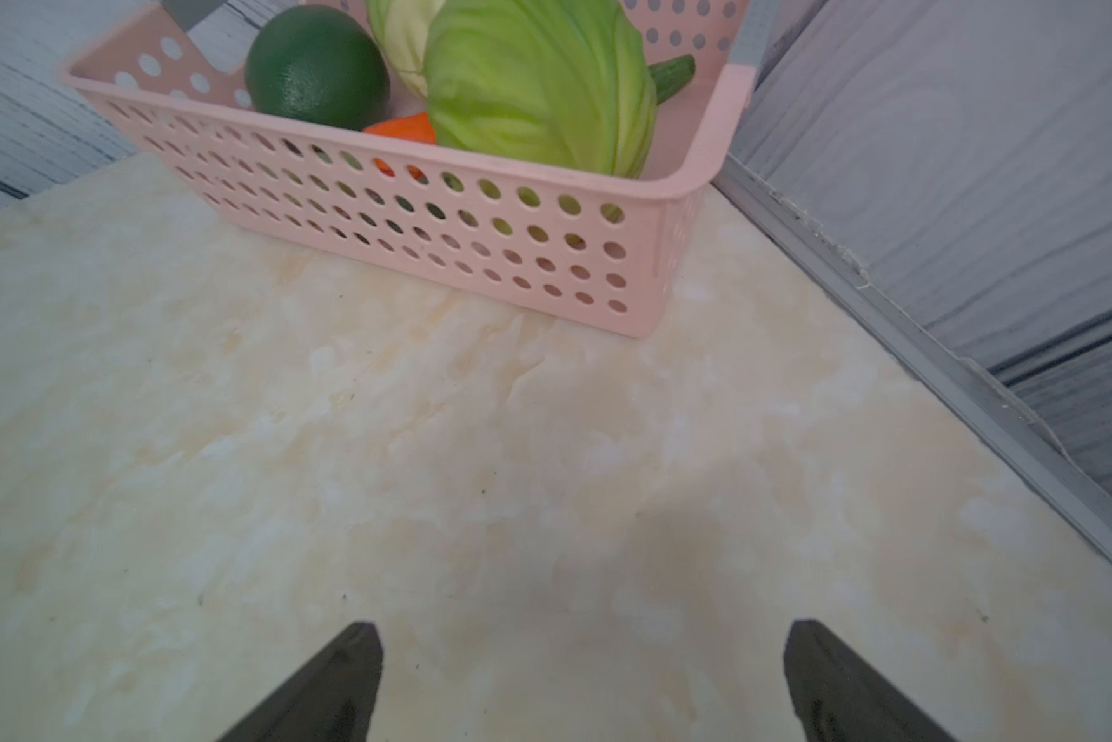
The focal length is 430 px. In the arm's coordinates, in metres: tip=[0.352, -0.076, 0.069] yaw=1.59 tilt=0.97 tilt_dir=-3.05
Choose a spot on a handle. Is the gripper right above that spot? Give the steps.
Handle: pixel (747, 52)
Spot straight below the gripper: (601, 618)
Error right in the image ≈ 0.056 m
Error up in the image ≈ 0.150 m
Image right, in the arm's axes = (cos(yaw), sin(yaw)) = (cos(1.59), sin(1.59)) = (-0.019, 1.000)
Image up, in the arm's axes = (-sin(yaw), cos(yaw)) = (-1.000, -0.019)
Move = error right × image right + error up × image up = 0.056 × (-0.019, 1.000) + 0.150 × (-1.000, -0.019) = (-0.151, 0.053) m
New position = tip + move = (0.352, -0.076) + (-0.151, 0.053) = (0.201, -0.023) m
Length of the move = √((-0.151)² + 0.053²) = 0.160 m
Lined up (within 0.02 m)? 0.160 ≥ 0.02, so no
